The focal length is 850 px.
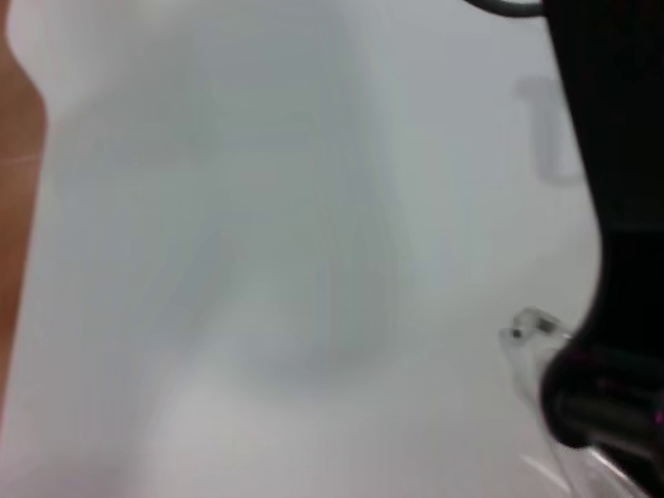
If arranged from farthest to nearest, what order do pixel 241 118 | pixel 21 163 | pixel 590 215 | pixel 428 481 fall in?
pixel 21 163
pixel 241 118
pixel 590 215
pixel 428 481

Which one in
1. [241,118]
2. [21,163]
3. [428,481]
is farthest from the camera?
[21,163]

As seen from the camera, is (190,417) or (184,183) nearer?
(190,417)

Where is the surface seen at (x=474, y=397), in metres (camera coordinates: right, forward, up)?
(0.041, 0.247, -0.043)

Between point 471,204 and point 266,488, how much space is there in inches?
4.36

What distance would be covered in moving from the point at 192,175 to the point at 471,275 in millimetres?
104

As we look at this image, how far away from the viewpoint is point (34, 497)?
0.25m

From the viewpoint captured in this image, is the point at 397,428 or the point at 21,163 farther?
the point at 21,163

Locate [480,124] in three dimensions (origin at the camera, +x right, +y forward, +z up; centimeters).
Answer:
(5.1, 29.4, 4.3)

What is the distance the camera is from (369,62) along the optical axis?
0.31 meters

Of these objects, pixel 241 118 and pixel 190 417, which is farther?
pixel 241 118

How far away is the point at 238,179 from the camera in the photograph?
11.59 inches

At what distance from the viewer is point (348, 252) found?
275 millimetres

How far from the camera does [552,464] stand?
0.24 m

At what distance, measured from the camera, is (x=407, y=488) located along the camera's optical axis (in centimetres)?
23.7

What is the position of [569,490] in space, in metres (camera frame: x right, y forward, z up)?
(0.064, 0.233, -0.065)

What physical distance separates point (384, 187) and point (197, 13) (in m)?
0.11

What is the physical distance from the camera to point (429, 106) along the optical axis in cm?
30.0

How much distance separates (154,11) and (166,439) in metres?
0.17

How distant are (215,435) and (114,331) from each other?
0.05m

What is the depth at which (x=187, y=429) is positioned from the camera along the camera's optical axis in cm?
25.2

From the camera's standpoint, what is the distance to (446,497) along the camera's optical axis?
0.770 feet

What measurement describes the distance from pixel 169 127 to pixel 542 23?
141 millimetres
